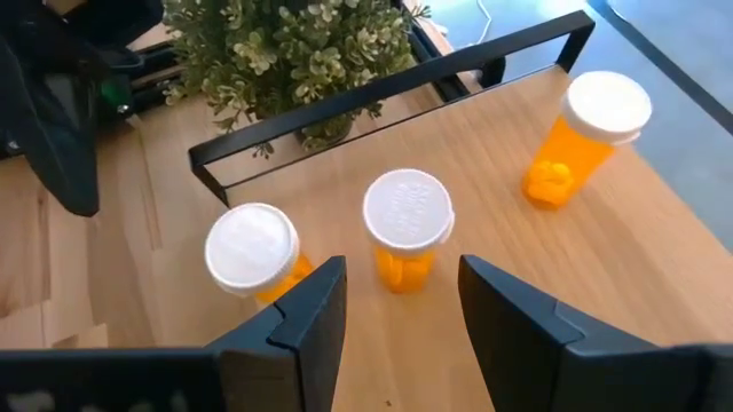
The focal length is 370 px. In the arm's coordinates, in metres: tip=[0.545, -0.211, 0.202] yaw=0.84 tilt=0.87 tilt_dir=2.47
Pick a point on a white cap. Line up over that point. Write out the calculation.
White cap: at (253, 245)
Going straight down, the gripper lands at: (410, 269)
Offset right in the picture ≈ -0.044 m
Offset up in the picture ≈ 0.005 m
Picture right, in the arm's axes = (cos(yaw), sin(yaw)) = (cos(0.84), sin(0.84)) = (0.667, 0.745)
Picture up, in the arm's axes = (-sin(yaw), cos(yaw)) = (-0.745, 0.667)
Move = offset right × picture right + offset up × picture up = -0.044 × (0.667, 0.745) + 0.005 × (-0.745, 0.667) = (-0.033, -0.029) m
Target = tip + move = (0.545, -0.211) + (-0.033, -0.029) = (0.512, -0.240) m
Distance to move = √((-0.033)² + (-0.029)²) = 0.044 m
Lined up before moving (within 0.02 m)? 0.044 ≥ 0.02, so no
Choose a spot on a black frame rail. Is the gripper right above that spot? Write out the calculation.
Black frame rail: at (470, 58)
Going straight down, the gripper lands at: (410, 269)
Offset right in the picture ≈ 0.033 m
Offset up in the picture ≈ 0.107 m
Picture right, in the arm's axes = (cos(yaw), sin(yaw)) = (cos(0.84), sin(0.84)) = (0.667, 0.745)
Picture up, in the arm's axes = (-sin(yaw), cos(yaw)) = (-0.745, 0.667)
Move = offset right × picture right + offset up × picture up = 0.033 × (0.667, 0.745) + 0.107 × (-0.745, 0.667) = (-0.058, 0.096) m
Target = tip + move = (0.545, -0.211) + (-0.058, 0.096) = (0.487, -0.115) m
Distance to move = √((-0.058)² + 0.096²) = 0.112 m
Lined up (within 0.02 m)? 0.112 ≥ 0.02, so no
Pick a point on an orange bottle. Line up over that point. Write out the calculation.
Orange bottle: at (601, 120)
Going straight down, the gripper lands at: (410, 269)
Offset right in the picture ≈ 0.063 m
Offset up in the picture ≈ 0.045 m
Picture right, in the arm's axes = (cos(yaw), sin(yaw)) = (cos(0.84), sin(0.84)) = (0.667, 0.745)
Picture up, in the arm's axes = (-sin(yaw), cos(yaw)) = (-0.745, 0.667)
Move = offset right × picture right + offset up × picture up = 0.063 × (0.667, 0.745) + 0.045 × (-0.745, 0.667) = (0.008, 0.077) m
Target = tip + move = (0.545, -0.211) + (0.008, 0.077) = (0.553, -0.134) m
Distance to move = √(0.008² + 0.077²) = 0.077 m
Lined up before moving (within 0.02 m)? 0.077 ≥ 0.02, so no
